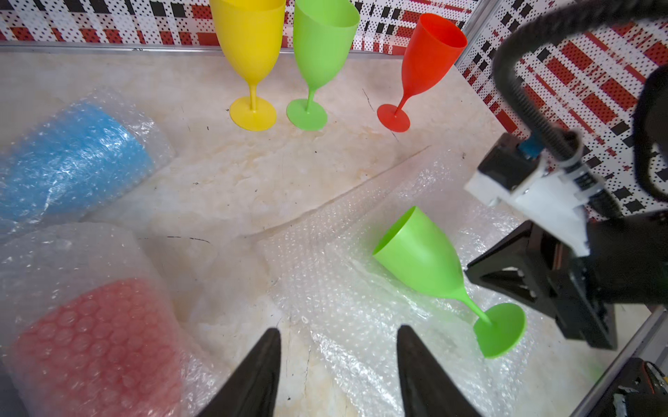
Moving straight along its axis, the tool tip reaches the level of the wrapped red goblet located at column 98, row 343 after 1.6 inches.
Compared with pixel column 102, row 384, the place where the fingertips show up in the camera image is higher.
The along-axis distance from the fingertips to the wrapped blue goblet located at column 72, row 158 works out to 5.9 inches.
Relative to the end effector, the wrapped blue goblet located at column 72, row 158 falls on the left.
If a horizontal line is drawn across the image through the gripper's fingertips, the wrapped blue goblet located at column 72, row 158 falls above it.
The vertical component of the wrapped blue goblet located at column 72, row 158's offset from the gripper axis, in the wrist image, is 1.0 inches up.
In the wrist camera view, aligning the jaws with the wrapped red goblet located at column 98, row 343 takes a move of 6.4 inches to the left and 2.4 inches down.
